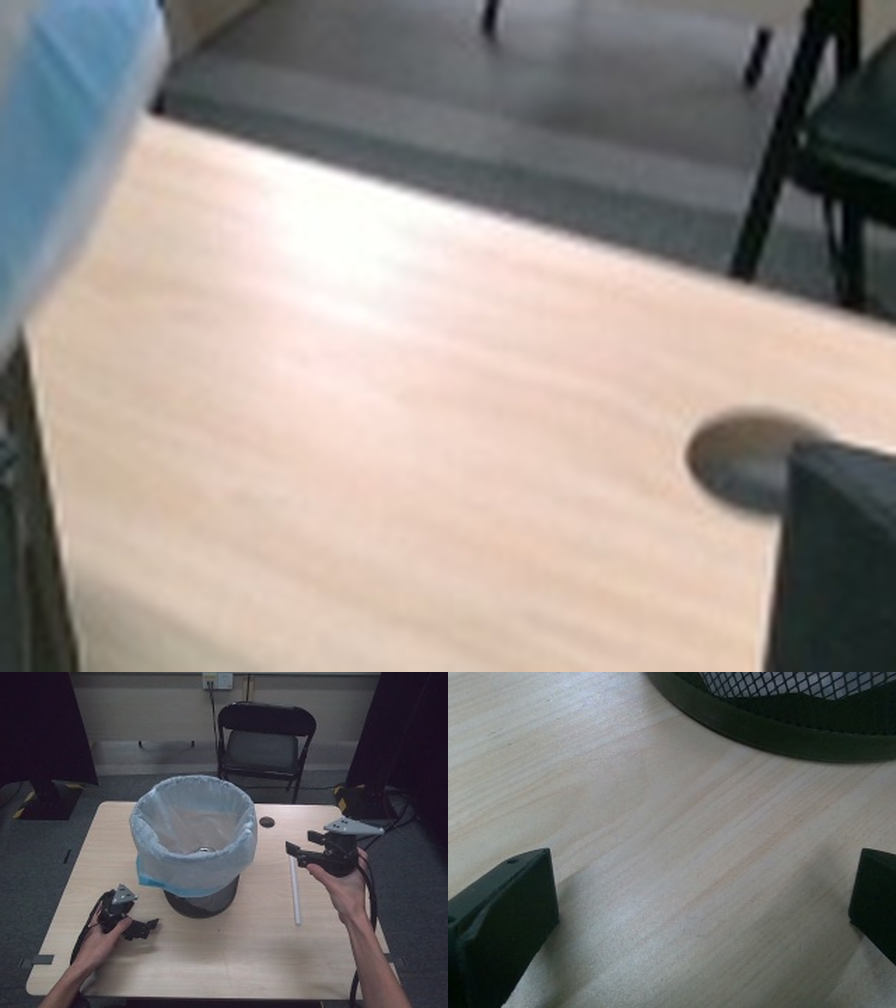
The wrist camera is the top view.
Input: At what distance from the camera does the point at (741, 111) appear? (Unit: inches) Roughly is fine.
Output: Approximately 79 inches.
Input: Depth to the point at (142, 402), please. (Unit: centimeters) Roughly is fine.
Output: The depth is 44 centimeters.
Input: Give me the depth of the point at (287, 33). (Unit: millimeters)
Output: Close to 2209 millimeters.
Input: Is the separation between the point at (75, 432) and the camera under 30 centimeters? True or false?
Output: False.
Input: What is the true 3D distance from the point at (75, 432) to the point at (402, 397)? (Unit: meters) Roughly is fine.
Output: About 0.11 meters apart.
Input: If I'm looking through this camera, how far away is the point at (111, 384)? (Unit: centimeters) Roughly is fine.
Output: Estimated at 45 centimeters.
